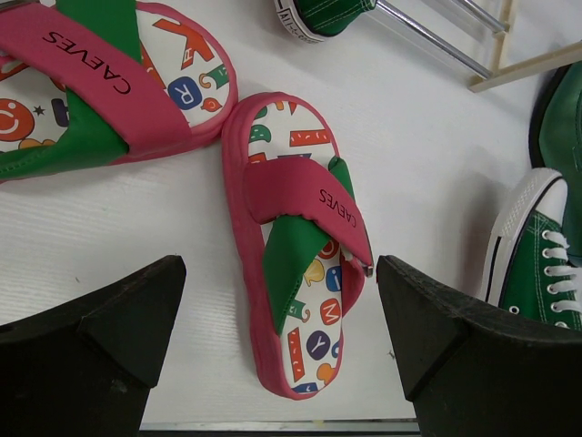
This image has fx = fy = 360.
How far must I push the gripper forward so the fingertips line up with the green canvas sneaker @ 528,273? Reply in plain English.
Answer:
About 0.100 m.
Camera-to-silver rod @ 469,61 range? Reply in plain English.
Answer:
Maybe 0.378 m.
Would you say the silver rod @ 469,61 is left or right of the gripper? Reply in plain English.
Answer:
Should be right.
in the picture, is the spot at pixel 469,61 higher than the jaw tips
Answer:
Yes.
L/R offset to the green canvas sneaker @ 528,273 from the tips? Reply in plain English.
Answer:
0.241 m right to line up with the green canvas sneaker @ 528,273.
